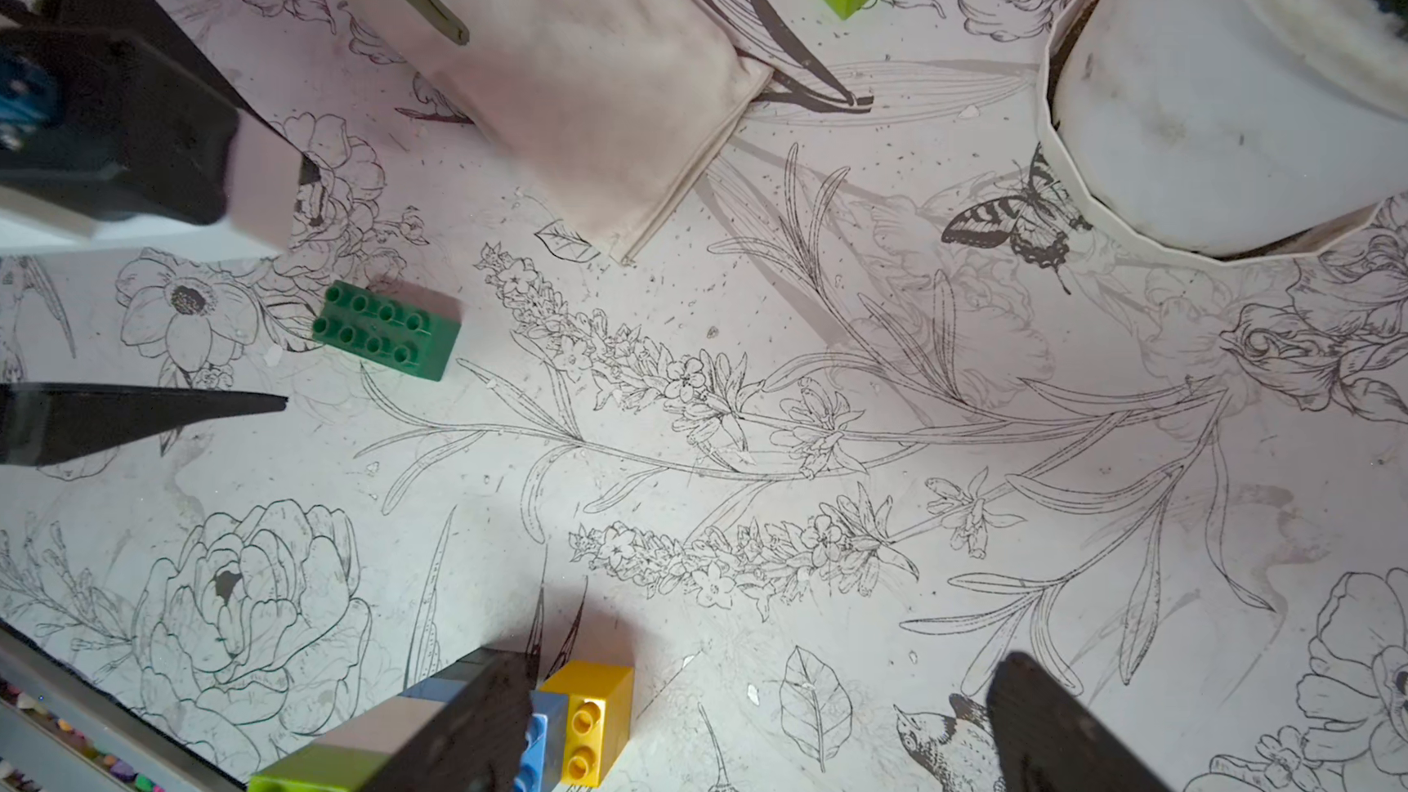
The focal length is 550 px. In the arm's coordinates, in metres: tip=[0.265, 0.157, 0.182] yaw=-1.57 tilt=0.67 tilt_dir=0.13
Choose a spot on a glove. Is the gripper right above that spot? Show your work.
Glove: at (581, 64)
Spot straight below the gripper: (797, 564)
Error right in the picture ≈ -0.117 m
Error up in the picture ≈ 0.250 m
Picture right, in the arm's axes = (cos(yaw), sin(yaw)) = (cos(-1.57), sin(-1.57)) = (0.001, -1.000)
Picture up, in the arm's axes = (-sin(yaw), cos(yaw)) = (1.000, 0.001)
Move = error right * picture right + error up * picture up = -0.117 * (0.001, -1.000) + 0.250 * (1.000, 0.001) = (0.250, 0.117) m
Goal = tip + move = (0.265, 0.157) + (0.250, 0.117) = (0.515, 0.274) m
Length of the move = sqrt(0.250^2 + 0.117^2) = 0.276 m
Lined up (within 0.02 m)? 0.276 >= 0.02, so no
